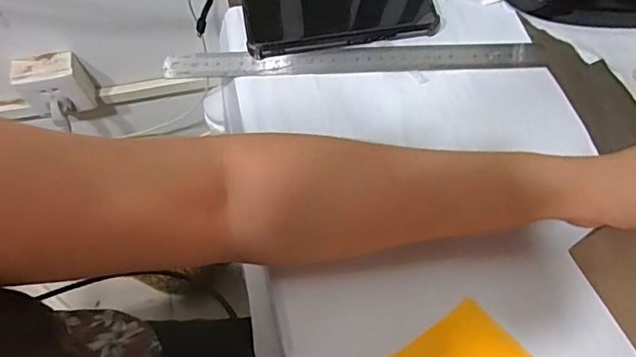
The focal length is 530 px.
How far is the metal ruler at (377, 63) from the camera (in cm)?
45.8
